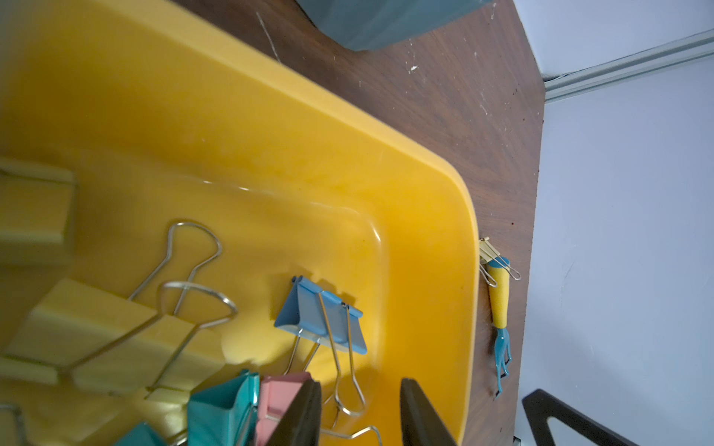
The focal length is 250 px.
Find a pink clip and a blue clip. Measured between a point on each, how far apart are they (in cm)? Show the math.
Pink clip: pixel (279, 387), depth ≈ 11.5 cm
Blue clip: pixel (221, 409), depth ≈ 9.7 cm
Gap in the image plane ≈ 1.7 cm
Depth gap = 11.5 - 9.7 = 1.8 cm
Total distance = √(gap in the image plane² + depth gap²) = √(1.7² + 1.8²) = 2.5 cm
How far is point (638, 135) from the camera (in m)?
0.424
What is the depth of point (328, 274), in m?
0.147
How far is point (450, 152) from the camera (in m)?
0.246
